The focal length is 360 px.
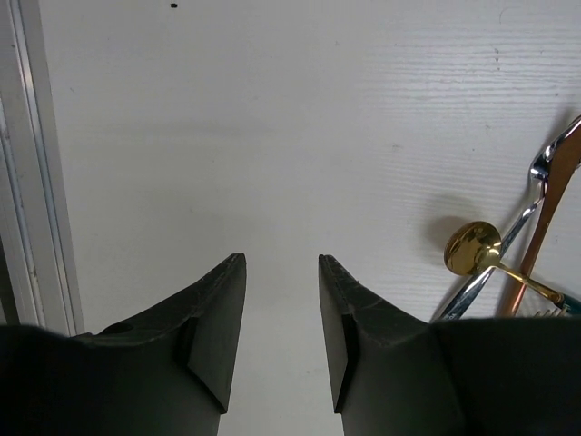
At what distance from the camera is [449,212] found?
249 mm

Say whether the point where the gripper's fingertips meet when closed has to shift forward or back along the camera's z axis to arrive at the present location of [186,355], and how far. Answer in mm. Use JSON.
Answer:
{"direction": "back", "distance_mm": 77}

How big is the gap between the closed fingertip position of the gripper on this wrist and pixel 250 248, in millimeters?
125

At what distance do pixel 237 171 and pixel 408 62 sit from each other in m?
0.134

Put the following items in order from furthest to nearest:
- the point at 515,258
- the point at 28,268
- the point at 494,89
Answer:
the point at 28,268 > the point at 515,258 > the point at 494,89

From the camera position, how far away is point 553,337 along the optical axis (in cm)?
3.3

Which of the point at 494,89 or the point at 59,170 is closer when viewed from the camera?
the point at 494,89

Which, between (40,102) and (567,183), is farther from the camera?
(40,102)

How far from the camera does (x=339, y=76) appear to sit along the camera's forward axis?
23.1 cm

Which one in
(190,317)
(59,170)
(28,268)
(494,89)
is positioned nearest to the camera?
(190,317)

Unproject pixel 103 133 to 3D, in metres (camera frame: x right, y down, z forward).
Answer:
(-0.139, -0.066, 0.257)

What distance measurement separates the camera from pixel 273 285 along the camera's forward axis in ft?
0.913

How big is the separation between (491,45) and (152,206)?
25.5 centimetres

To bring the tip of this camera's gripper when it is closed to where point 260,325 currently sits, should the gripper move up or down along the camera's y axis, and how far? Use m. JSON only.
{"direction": "down", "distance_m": 0.067}

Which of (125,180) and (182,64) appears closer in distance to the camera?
(182,64)

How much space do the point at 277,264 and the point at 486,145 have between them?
168 millimetres

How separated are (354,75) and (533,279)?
19.4 centimetres

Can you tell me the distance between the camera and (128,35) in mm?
237

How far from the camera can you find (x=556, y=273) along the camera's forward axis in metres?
0.254

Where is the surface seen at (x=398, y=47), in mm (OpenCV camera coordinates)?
(66, -111, 223)

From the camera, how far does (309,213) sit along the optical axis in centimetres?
25.9

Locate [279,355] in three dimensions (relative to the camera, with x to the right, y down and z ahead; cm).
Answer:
(-1.2, 11.1, 29.6)

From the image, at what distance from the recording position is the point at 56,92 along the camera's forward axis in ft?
0.827

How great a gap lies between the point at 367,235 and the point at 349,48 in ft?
0.416

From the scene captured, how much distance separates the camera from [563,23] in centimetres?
21.1

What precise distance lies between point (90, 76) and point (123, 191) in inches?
3.25

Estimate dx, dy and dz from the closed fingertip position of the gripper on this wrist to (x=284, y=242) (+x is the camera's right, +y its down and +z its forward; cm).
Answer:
(-0.1, -0.2, 11.8)
